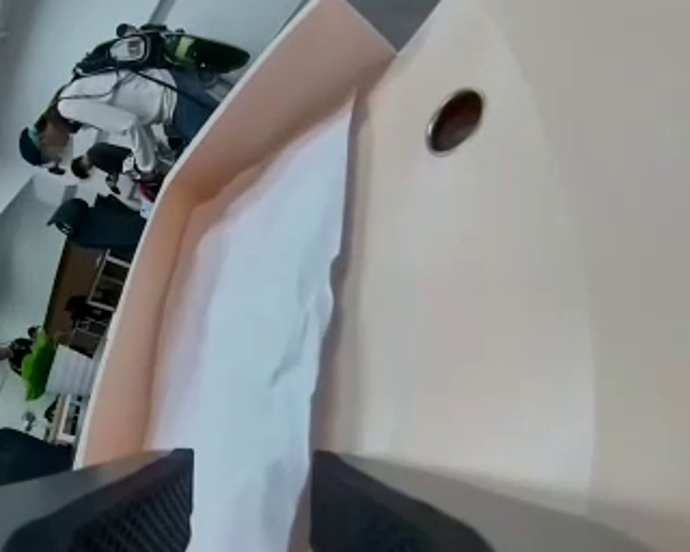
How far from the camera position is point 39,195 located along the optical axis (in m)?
3.184

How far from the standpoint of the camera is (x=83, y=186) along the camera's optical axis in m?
3.489

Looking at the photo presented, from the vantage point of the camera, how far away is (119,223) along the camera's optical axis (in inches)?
56.69

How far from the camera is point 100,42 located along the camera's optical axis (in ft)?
8.343

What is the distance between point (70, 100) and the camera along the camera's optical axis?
3.205 feet

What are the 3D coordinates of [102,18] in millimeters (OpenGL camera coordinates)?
(-2402, 2936, -2390)

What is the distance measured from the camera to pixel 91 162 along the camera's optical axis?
8.640 ft

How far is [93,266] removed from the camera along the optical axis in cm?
436.0

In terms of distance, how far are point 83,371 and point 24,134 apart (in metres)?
1.310

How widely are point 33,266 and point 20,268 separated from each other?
10.20 inches

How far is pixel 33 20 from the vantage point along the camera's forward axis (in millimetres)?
1986

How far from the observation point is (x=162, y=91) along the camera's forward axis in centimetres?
114.8

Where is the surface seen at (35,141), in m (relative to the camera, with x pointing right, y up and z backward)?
(-1.316, 0.645, -0.971)

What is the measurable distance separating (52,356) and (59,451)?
515 mm

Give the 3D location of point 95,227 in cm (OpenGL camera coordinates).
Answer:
(-123.1, 26.9, -131.9)
